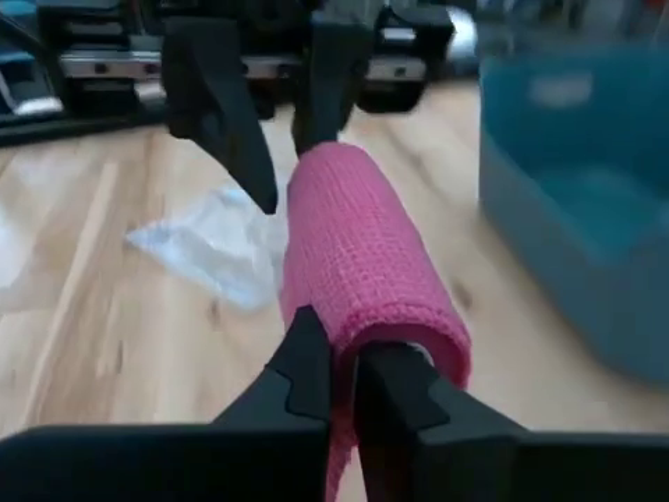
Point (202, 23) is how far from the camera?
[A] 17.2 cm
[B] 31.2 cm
A
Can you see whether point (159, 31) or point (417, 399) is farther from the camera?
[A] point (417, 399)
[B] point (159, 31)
B
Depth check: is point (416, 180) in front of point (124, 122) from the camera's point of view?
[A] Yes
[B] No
A
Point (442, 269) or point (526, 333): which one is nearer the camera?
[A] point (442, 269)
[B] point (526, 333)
B
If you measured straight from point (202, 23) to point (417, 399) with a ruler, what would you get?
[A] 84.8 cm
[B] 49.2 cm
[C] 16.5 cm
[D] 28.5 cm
C
